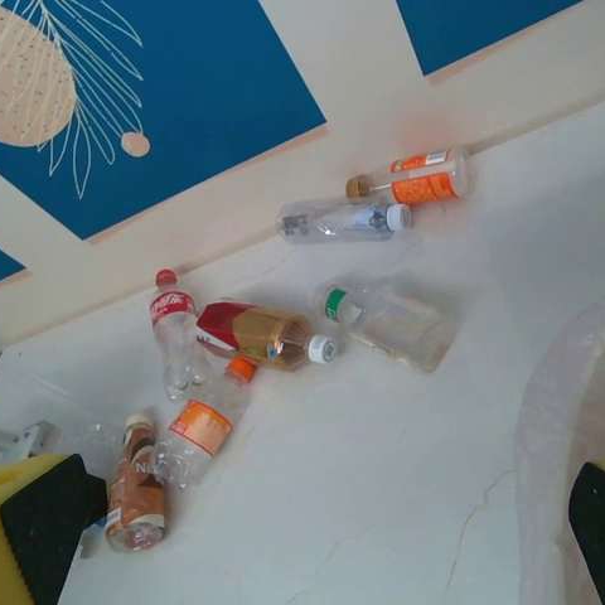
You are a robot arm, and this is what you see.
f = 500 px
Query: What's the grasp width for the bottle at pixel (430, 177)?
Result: Just about 54 millimetres.
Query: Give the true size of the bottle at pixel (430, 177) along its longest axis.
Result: I'd say 159 millimetres.
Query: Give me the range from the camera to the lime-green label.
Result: About 548 millimetres from the camera.
